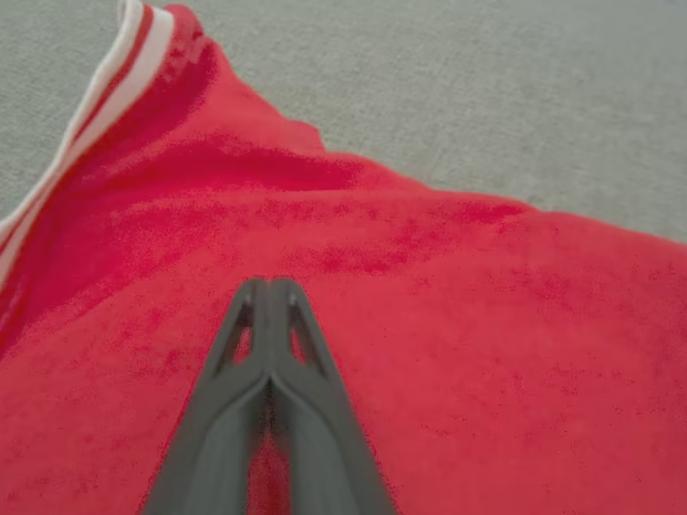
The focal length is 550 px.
### How far back from the lens is the surface at 71,105? Use cm.
20.1 cm

### Distance from camera to the surface at 632,87 minus distance to the surface at 585,191: what is it? Use cm.
4.1 cm

### I'd like the distance from the camera to the surface at 503,16. Use cm.
25.6 cm

### Can you estimate how far the surface at 71,105 is from the surface at 673,126? Use cm.
22.1 cm

### Does the surface at 673,126 sit beyond the 10 cm mark from the camera? Yes or no?
yes

### Which sits further from the lens, the surface at 510,74 or the surface at 406,155?
the surface at 510,74

### How distant is the surface at 406,155 from the surface at 585,191? Use cm.
5.6 cm

